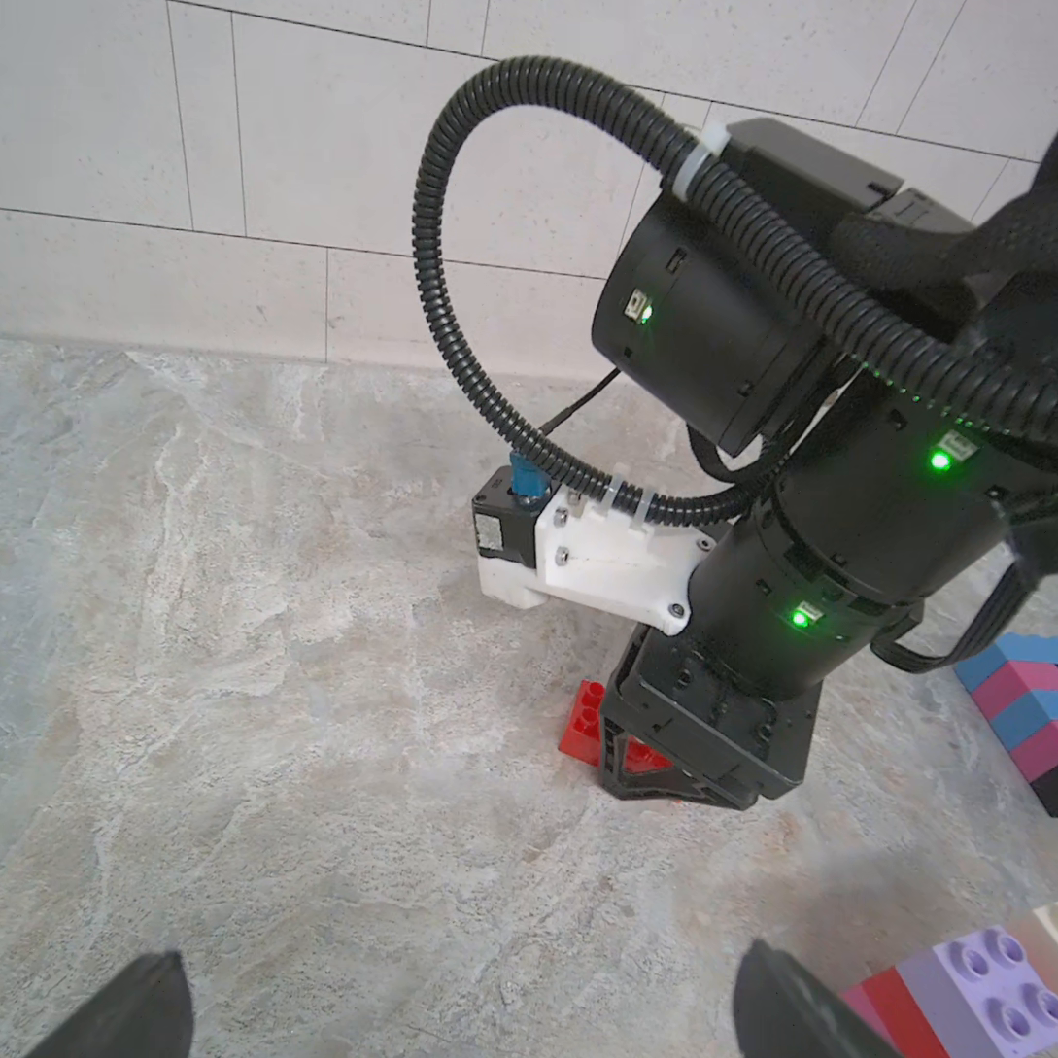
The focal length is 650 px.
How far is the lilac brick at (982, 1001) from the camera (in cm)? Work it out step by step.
Actual span: about 3.7 cm
Opposite edges: (934, 1030), (1034, 971)
Span in pixels = sqrt((1034 - 934)^2 + (1030 - 971)^2) = 116 px
Distance from the camera = focal length * actual span / span in pixels = 650 * 3.7 / 116 = 20.7 cm
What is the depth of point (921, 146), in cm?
49.4
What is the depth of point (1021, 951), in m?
0.214
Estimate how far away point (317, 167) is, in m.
0.445
